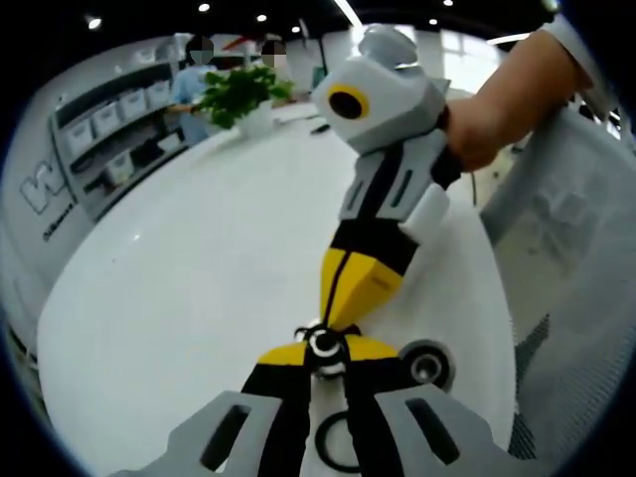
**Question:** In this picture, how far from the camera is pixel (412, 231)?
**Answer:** Maybe 10.0 cm.

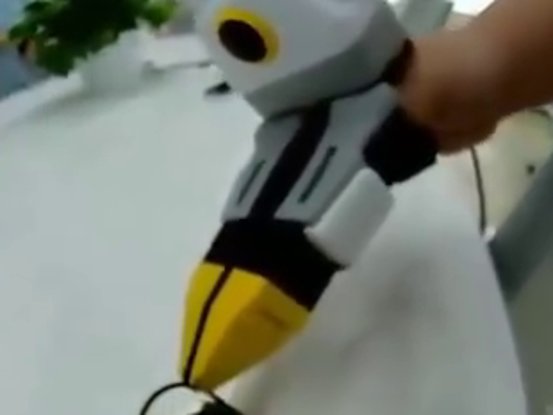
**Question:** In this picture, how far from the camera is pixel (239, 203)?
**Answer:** Maybe 16.7 cm.

